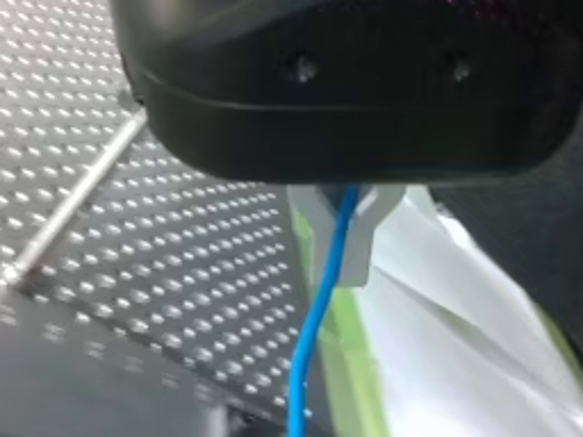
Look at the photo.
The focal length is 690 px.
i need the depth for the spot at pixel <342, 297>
51.0 centimetres
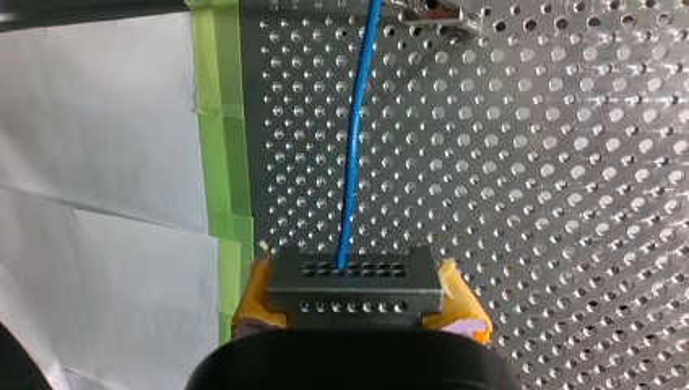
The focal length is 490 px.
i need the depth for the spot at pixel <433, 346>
8.2 centimetres
